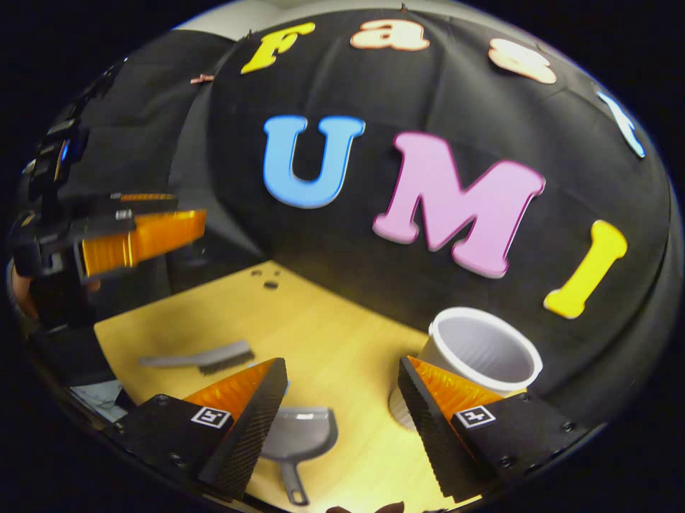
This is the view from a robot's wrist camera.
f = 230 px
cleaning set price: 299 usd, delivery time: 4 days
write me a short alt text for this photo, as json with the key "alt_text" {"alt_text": "fisheye view of a wooden table with a brush, dustpan and bin in front of a black cloth with colourful letters"}
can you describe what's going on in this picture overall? it's a wide fisheye view of a light wood table with a small brush, a dustpan and a pale bin on it, with gripper fingers at the bottom edge. behind the table hangs a black cloth with big colourful letters on it, and another gripper with orange parts reaches in from the left.
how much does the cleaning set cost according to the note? 299 usd
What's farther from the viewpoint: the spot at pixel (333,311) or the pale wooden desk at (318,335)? spot at pixel (333,311)
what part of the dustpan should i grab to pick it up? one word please handle
